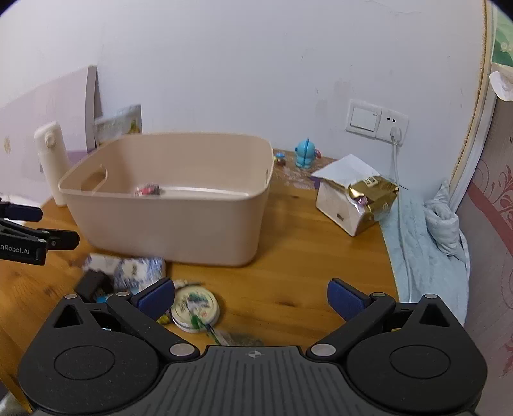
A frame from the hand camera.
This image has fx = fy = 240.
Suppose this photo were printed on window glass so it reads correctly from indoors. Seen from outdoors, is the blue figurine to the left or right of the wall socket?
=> right
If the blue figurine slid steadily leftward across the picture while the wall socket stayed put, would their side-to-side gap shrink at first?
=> no
